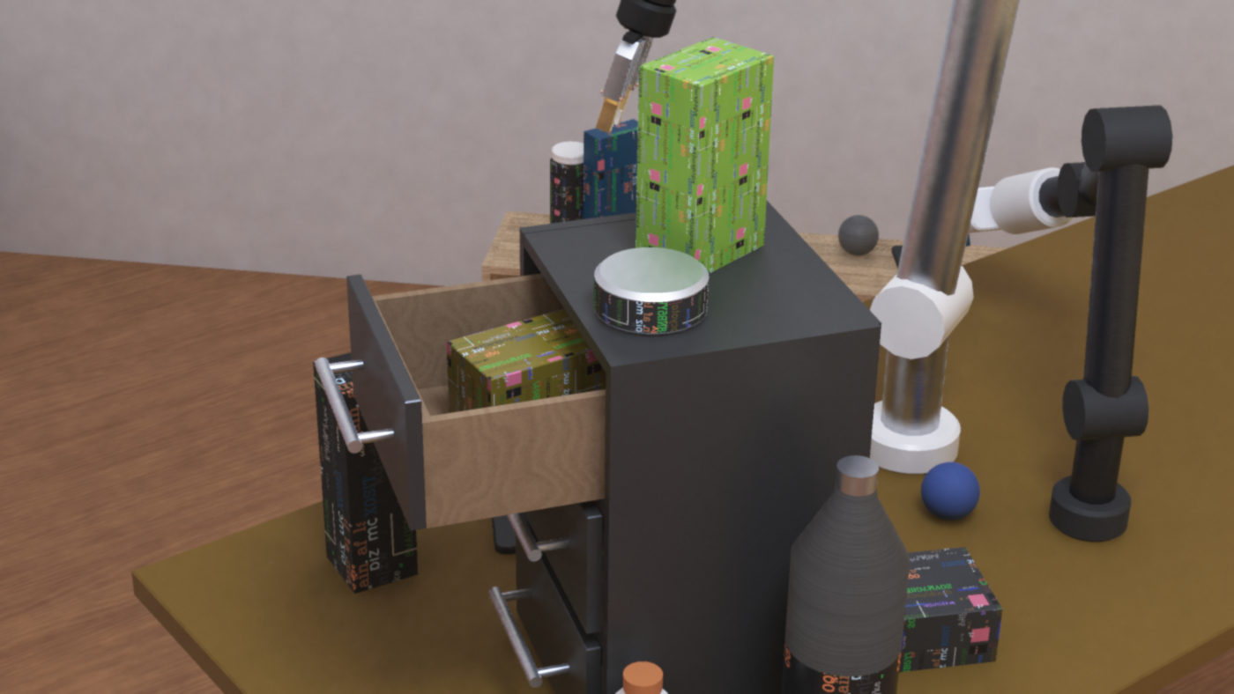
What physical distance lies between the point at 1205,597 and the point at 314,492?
6.907 ft

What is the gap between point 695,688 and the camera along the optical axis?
5.180 feet

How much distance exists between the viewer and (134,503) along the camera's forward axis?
358.6 centimetres

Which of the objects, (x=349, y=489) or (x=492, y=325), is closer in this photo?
(x=492, y=325)

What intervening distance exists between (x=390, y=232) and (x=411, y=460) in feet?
9.627

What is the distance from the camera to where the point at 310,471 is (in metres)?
3.686

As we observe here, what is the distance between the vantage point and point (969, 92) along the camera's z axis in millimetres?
1811

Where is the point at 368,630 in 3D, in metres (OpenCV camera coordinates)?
(-0.221, 0.252, 1.766)

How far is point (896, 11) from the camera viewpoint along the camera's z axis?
3911 millimetres

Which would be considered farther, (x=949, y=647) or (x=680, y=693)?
(x=949, y=647)

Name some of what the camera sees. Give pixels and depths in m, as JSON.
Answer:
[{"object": "ball", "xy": [950, 490], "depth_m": 1.897}, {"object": "bottle", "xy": [846, 593], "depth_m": 1.434}]

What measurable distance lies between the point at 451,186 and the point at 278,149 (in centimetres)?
38.0

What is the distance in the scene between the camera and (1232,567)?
6.128 feet

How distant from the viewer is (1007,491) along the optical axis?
1.977m

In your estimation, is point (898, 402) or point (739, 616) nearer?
point (739, 616)

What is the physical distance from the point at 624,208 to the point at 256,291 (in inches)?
60.64

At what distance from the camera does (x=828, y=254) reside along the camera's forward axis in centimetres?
299.4

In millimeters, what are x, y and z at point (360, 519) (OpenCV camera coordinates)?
(-230, 154, 1778)
